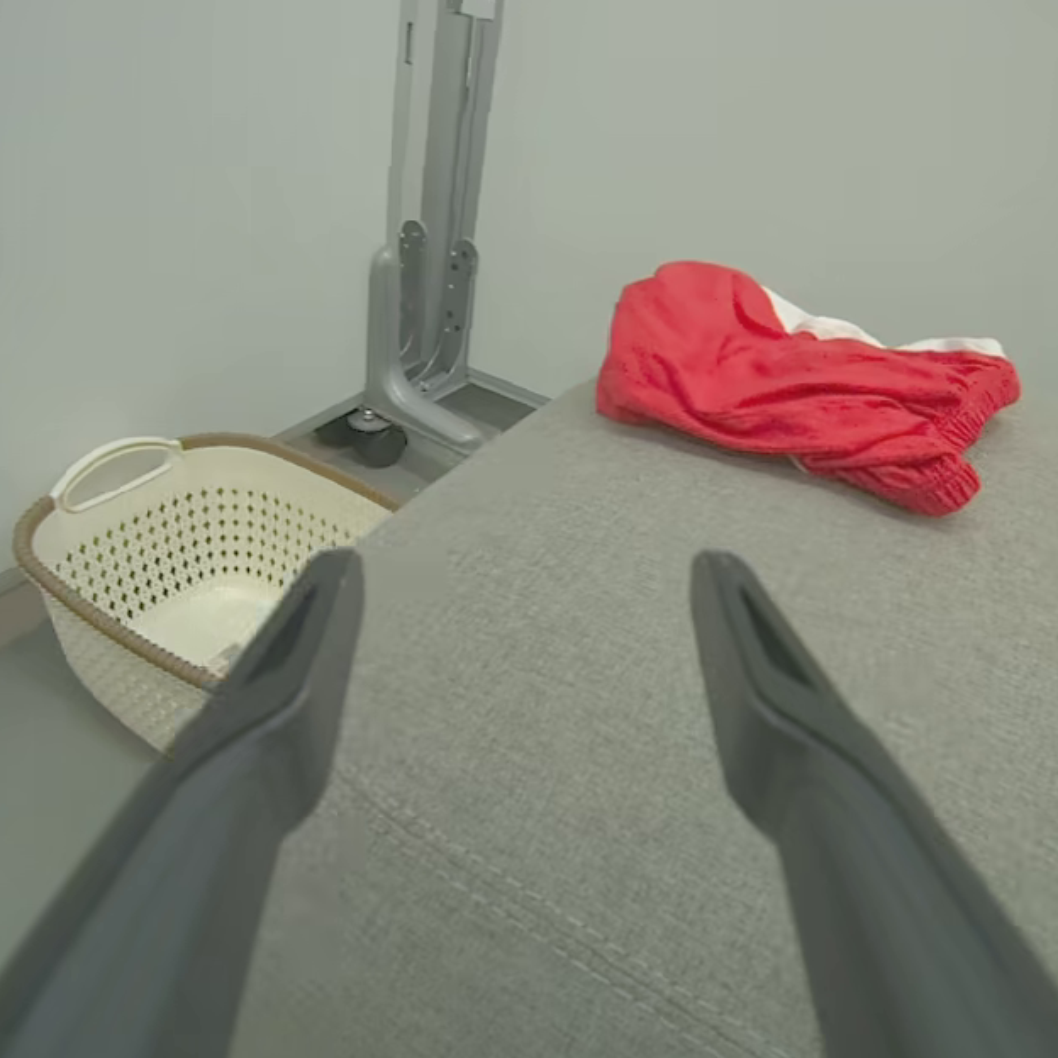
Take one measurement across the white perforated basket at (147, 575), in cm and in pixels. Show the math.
True size: about 24.9 cm
Edges: (68, 660), (273, 443)
Apparent size = sqrt((273 - 68)^2 + (660 - 443)^2) = 299 px
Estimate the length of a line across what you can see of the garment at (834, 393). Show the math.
True size: about 17.6 cm
Edges: (611, 332), (979, 433)
Apparent size = sqrt((979 - 611)^2 + (433 - 332)^2) = 382 px
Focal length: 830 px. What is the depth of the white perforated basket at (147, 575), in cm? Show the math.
Distance from the camera = focal length * true size / apparent size = 830 * 24.9 / 299 = 69.1 cm
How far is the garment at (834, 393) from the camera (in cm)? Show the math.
Distance from the camera = focal length * true size / apparent size = 830 * 17.6 / 382 = 38.2 cm
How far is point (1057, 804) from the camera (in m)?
0.24
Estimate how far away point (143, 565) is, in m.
0.72
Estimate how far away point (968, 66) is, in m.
0.69
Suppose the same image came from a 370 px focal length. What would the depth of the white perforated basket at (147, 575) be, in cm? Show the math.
Distance from the camera = focal length * true size / apparent size = 370 * 24.9 / 299 = 30.8 cm
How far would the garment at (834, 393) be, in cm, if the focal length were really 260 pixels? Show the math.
Distance from the camera = focal length * true size / apparent size = 260 * 17.6 / 382 = 12.0 cm
